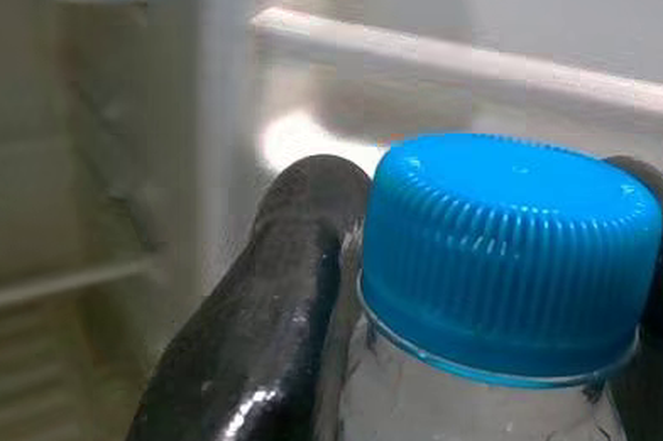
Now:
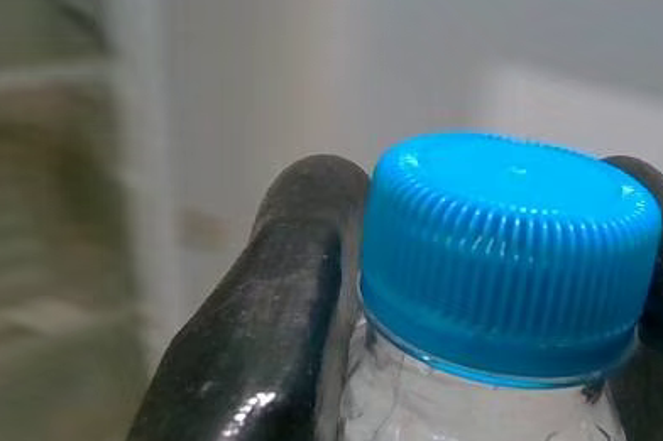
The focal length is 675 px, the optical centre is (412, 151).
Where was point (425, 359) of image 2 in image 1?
moved
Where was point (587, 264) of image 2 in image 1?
on the gripper
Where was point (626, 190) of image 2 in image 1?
on the gripper
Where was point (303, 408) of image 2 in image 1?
on the gripper
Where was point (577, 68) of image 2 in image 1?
hidden
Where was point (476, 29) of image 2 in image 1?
hidden
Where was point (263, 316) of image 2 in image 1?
on the gripper
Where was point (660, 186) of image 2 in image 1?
on the gripper
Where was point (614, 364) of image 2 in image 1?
on the gripper
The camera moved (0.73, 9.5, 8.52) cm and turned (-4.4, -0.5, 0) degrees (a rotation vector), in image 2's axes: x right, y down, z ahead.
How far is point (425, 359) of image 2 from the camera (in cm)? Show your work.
Match in image 1: it moved, so can't triangulate
Depth ≈ 6.5 cm
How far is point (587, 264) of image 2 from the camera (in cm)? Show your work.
Match in image 1: it moves with the camera, so can't triangulate
Depth ≈ 6.0 cm
